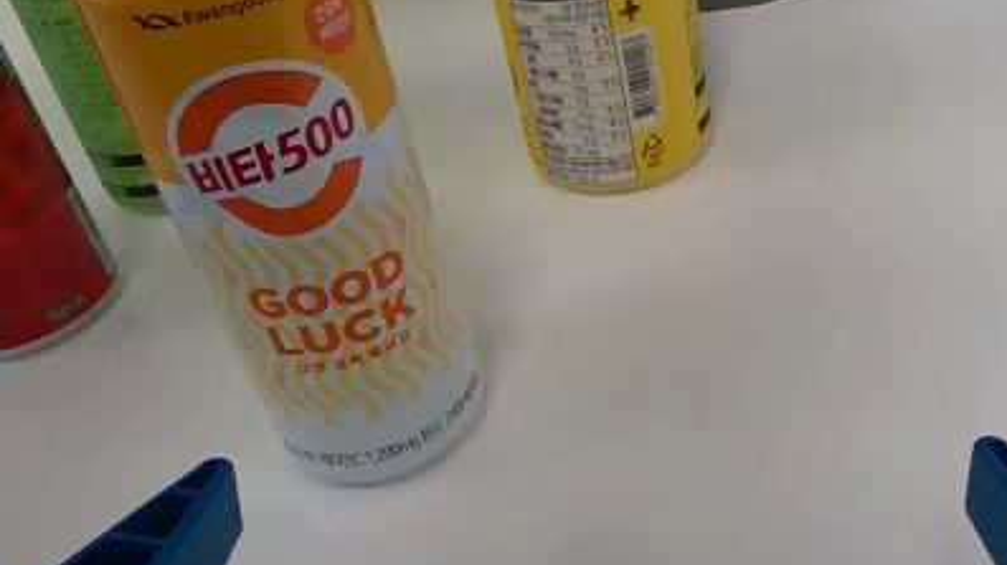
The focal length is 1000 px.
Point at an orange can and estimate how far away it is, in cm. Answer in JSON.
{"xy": [252, 62], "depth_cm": 17.5}
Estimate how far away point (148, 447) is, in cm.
26.1
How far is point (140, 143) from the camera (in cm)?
19.0
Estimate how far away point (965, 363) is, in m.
0.24
